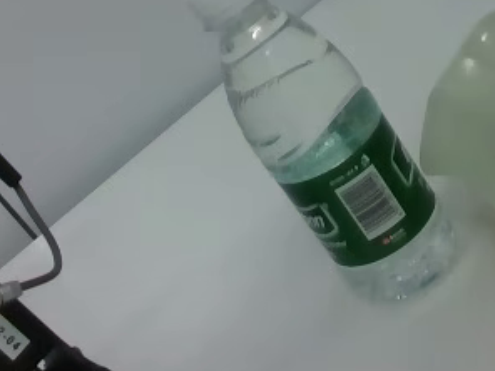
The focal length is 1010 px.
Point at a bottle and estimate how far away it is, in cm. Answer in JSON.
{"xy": [313, 124], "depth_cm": 44.2}
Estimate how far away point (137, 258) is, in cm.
69.3
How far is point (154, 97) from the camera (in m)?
0.89
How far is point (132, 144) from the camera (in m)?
0.89
